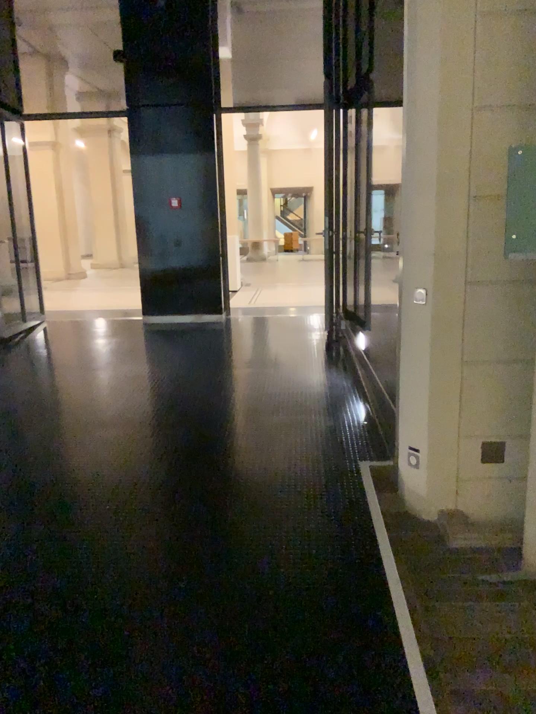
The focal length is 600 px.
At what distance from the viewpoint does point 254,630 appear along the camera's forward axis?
7.18 feet

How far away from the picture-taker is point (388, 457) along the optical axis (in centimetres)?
357

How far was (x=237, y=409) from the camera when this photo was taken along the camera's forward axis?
172 inches

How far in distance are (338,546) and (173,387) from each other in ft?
8.27

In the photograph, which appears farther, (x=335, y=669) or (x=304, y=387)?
(x=304, y=387)

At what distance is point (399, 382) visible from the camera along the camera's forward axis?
3.32 metres

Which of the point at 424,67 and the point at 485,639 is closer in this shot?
the point at 485,639

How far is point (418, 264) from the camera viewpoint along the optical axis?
303cm

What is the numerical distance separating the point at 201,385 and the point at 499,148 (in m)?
2.95

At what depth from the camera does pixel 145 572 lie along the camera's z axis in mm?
2557

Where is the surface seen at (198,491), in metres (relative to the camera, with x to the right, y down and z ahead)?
(-0.38, 0.74, 3.24)

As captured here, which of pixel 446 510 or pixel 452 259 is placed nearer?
pixel 452 259

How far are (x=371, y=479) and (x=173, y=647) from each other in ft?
5.13

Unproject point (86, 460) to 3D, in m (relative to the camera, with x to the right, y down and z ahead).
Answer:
(-1.11, 0.64, 3.62)

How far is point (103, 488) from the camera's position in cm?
328

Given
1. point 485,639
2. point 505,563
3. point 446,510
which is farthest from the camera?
point 446,510

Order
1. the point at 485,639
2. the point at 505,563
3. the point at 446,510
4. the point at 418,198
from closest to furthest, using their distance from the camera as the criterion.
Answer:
the point at 485,639
the point at 505,563
the point at 418,198
the point at 446,510

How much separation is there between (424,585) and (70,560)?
1.55 m

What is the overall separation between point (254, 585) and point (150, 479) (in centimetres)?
113

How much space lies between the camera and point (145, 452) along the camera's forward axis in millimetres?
3721

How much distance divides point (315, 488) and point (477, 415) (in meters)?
0.93

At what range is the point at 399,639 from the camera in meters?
2.12

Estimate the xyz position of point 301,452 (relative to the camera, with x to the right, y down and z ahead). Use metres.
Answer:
(0.20, 0.60, 3.68)
